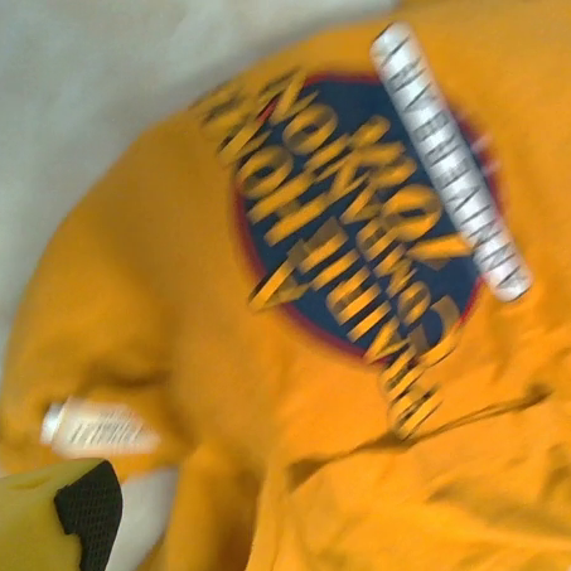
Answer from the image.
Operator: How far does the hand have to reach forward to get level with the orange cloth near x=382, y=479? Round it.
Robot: The orange cloth near x=382, y=479 is 4 in ahead.
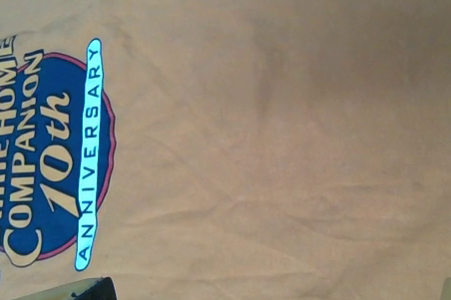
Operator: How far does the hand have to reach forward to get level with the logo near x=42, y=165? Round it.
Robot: The logo near x=42, y=165 is 8 in ahead.
